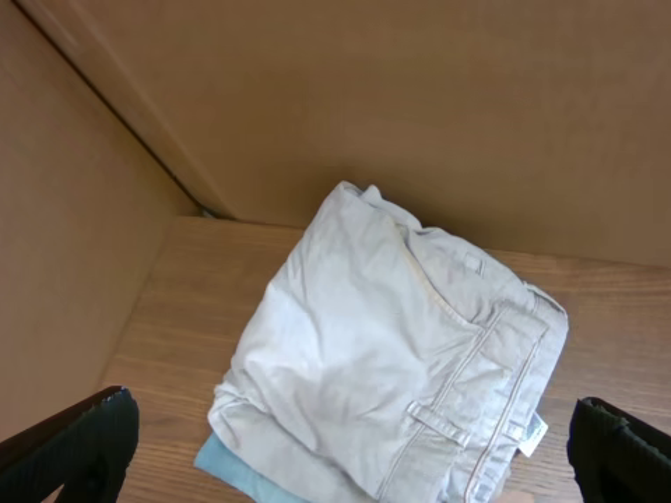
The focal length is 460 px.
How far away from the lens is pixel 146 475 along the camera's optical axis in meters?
0.471

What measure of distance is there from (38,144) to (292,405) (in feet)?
1.079

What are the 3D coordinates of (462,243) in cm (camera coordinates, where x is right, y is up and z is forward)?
(13.0, 0.8, 46.0)

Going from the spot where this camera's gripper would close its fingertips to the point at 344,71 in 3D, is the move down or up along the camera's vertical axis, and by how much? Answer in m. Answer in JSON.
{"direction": "up", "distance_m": 0.164}

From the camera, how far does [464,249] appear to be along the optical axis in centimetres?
45.6

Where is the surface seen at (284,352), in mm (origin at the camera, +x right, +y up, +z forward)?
(-47, -95, 430)

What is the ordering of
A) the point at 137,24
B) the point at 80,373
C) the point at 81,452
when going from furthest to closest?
the point at 80,373, the point at 137,24, the point at 81,452

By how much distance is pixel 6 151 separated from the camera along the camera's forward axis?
15.52 inches

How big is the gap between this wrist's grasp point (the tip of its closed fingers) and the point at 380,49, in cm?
27.0

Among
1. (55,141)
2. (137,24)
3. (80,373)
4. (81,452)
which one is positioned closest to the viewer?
(81,452)

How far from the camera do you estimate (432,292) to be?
0.424 meters

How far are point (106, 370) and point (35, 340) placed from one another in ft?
0.345

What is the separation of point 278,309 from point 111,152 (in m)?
0.258

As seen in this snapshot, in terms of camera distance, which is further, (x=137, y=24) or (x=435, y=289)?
(x=435, y=289)

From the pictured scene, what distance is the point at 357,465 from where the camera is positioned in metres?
0.362

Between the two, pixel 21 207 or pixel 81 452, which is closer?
pixel 81 452

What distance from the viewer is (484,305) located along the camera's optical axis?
41.4 centimetres

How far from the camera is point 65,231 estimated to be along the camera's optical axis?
0.464m

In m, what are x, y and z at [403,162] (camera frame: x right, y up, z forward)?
(0.062, 0.081, 0.413)

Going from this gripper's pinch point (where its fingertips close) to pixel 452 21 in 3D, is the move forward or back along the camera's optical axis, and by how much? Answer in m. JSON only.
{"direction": "forward", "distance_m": 0.178}

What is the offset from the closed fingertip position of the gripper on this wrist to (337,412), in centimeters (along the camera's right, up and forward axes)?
(-0.1, -10.5, 29.7)

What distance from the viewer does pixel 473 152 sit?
379 mm

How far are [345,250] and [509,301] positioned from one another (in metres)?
0.161

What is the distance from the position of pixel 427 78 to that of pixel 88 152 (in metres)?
0.356

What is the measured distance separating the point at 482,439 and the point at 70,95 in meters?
0.493

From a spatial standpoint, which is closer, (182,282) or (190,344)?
(190,344)

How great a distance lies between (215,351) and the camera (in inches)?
20.77
